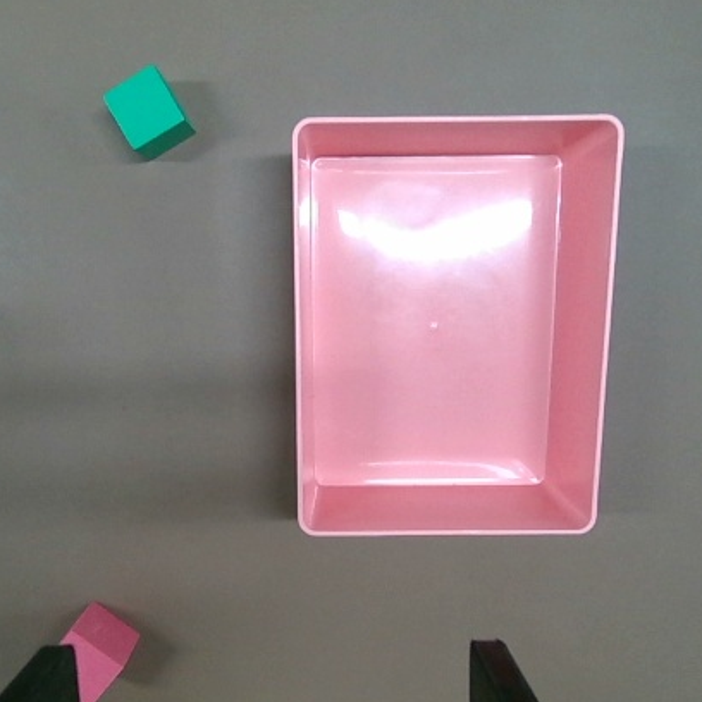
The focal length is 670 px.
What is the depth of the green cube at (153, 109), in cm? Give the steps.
Actual size ≈ 4.9 cm
Edge pixels: (120, 129), (174, 98)
Size in pixels = √((174 − 120)² + (129 − 98)²) = 62 px
Depth = focal length × actual size / size in pixels = 670 × 4.9 / 62 = 53.0 cm
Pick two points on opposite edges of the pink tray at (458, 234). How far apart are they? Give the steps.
Actual size ≈ 32.2 cm
Edge pixels: (457, 117), (461, 531)
Size in pixels = √((461 − 457)² + (531 − 117)²) = 414 px
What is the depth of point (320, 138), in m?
0.521
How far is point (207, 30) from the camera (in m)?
0.558
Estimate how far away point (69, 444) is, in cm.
63.3
